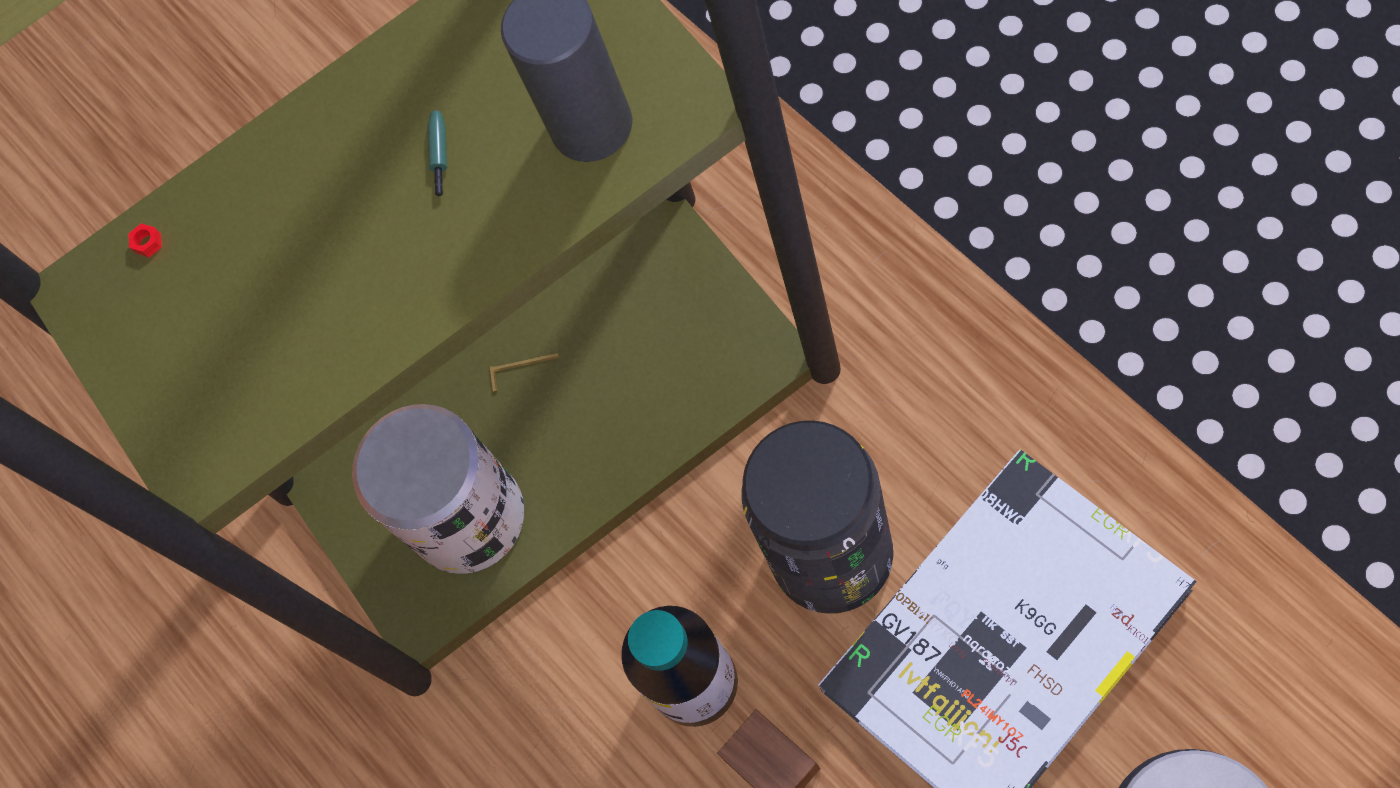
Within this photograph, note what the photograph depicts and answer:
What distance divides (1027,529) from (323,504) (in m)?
0.437

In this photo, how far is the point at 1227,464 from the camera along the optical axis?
1640 millimetres

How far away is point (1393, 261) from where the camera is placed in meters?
1.683

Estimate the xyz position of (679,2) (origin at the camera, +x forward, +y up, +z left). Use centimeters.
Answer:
(191.8, 43.9, 2.3)

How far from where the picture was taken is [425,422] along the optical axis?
38.14 inches

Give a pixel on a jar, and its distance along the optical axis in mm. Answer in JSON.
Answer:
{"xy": [818, 516], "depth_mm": 888}

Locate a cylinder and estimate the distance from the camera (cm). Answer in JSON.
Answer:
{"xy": [568, 76], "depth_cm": 70.8}

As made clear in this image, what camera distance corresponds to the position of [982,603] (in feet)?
3.244

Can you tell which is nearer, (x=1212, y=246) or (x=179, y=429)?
(x=179, y=429)

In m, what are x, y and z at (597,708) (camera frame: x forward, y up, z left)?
(1.027, -0.189, 0.062)

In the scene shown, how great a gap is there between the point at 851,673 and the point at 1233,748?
0.217 meters

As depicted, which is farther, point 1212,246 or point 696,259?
point 1212,246

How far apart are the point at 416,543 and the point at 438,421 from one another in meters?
0.074

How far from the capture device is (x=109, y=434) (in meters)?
1.144

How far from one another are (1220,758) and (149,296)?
0.548m

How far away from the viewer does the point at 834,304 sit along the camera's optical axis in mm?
1093

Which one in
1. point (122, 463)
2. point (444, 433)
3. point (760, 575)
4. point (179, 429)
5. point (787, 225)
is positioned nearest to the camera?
point (179, 429)

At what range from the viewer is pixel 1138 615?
38.28 inches

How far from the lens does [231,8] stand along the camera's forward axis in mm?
1249
